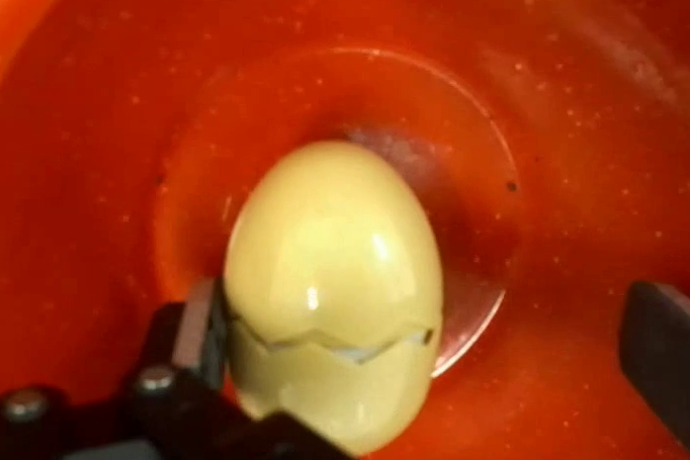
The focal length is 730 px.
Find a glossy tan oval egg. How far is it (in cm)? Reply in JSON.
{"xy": [333, 260], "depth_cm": 13.9}
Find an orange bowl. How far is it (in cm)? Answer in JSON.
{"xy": [548, 26], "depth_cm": 14.9}
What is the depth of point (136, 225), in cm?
16.2
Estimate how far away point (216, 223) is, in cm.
16.9
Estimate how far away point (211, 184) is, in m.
0.166
